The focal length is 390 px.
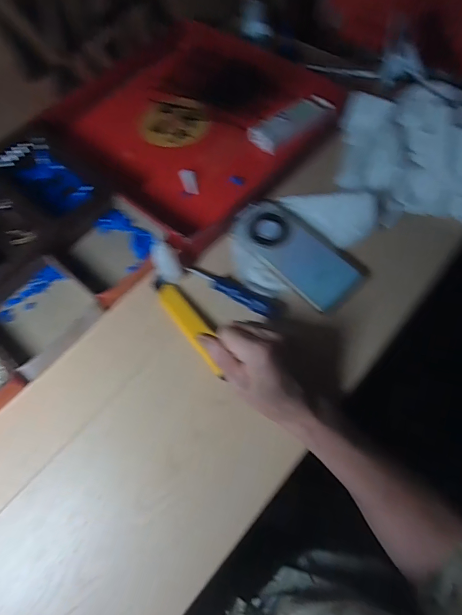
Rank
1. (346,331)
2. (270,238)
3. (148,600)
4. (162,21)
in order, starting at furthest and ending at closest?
(162,21), (270,238), (346,331), (148,600)

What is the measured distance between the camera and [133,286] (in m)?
0.473

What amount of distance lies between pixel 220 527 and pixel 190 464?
6.5 centimetres

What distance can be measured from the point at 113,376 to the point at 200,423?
0.369 feet

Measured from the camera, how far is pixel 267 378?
1.185 feet

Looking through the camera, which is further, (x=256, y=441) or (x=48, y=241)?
(x=48, y=241)

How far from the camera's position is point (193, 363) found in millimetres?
440

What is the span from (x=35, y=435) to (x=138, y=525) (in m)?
0.145

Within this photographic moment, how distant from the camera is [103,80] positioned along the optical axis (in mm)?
631

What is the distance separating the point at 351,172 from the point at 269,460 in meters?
0.384

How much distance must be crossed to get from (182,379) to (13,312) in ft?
0.771

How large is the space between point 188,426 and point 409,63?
1.966 feet

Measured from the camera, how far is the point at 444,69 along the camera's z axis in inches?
26.98

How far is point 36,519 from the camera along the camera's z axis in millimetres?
378

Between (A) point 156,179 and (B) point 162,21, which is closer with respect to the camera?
(A) point 156,179

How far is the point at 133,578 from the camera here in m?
0.363

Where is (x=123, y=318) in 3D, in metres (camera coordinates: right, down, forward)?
(-0.128, 0.014, 0.462)

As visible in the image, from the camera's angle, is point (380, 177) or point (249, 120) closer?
point (380, 177)

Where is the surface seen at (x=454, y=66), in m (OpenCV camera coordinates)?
(0.390, -0.422, 0.678)

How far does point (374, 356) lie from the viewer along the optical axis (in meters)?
0.437

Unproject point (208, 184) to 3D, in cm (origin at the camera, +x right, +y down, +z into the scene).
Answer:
(-3.1, -17.2, 54.4)

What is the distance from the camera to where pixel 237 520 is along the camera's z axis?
1.241 feet

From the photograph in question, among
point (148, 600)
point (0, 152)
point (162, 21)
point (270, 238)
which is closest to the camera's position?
point (148, 600)
